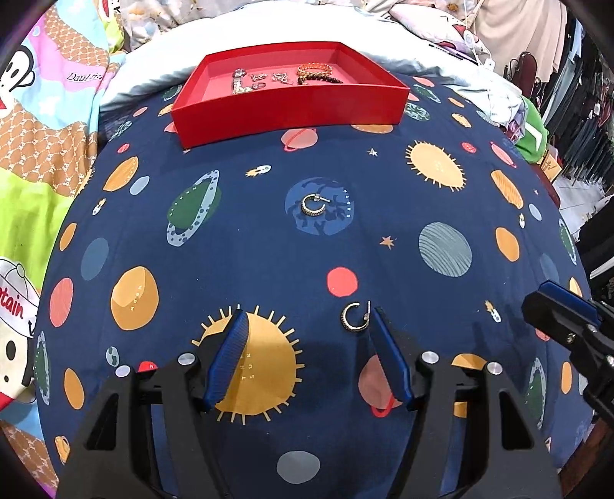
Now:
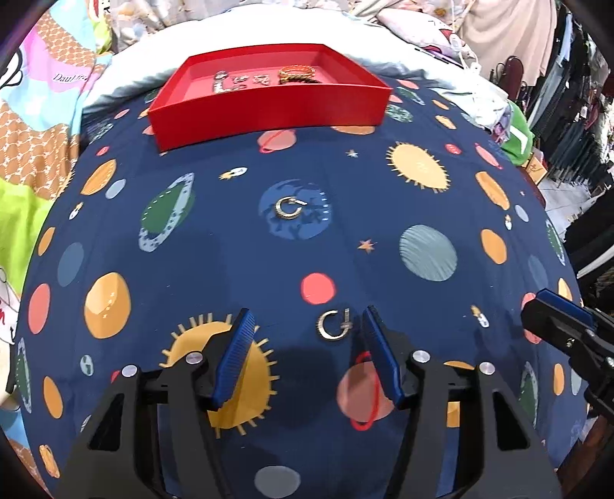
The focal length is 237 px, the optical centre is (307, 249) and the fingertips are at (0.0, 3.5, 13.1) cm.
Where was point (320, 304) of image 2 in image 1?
[344, 296]
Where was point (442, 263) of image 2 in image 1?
[458, 259]
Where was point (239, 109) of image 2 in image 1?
[260, 108]
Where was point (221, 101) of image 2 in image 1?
[243, 101]
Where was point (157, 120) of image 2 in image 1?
[179, 119]
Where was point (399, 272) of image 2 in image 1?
[418, 267]
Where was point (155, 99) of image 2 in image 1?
[175, 98]
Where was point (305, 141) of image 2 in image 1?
[327, 139]
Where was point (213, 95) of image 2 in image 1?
[235, 94]
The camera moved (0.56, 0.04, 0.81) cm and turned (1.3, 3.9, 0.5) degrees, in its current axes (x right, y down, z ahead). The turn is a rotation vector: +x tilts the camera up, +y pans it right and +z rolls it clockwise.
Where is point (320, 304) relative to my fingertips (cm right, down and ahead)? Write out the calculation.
In image 1: (344, 296)
Lens distortion: small
With the camera's turn undone = (344, 296) rotated by (-1.3, -3.9, -0.5) degrees = (328, 301)
Disparity in x = 328 - 320 = 8 px, too small to triangulate
Depth: about 13.2 cm
Right of the camera = (x - centre x) * depth / focal length = (320 - 307) * 13.2 / 237 = 0.7 cm
Down from the camera = (y - centre y) * depth / focal length = (304 - 249) * 13.2 / 237 = 3.1 cm
Offset = (right, down, depth) - fingertips = (0.7, 3.1, 13.2) - (0.0, 3.5, 13.1) = (0.7, -0.4, 0.1) cm
Would the fingertips close on that exact spot? yes
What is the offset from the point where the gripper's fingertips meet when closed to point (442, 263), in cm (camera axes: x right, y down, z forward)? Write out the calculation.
In image 1: (458, 259)
Lens distortion: too large to triangulate
Depth: about 15.2 cm
Right of the camera: about 9.8 cm
Down from the camera: about 1.0 cm
Offset = (right, down, depth) - fingertips = (9.8, 1.0, 15.2) - (0.0, 3.5, 13.1) = (9.8, -2.5, 2.1) cm
Would the fingertips close on that exact spot? no
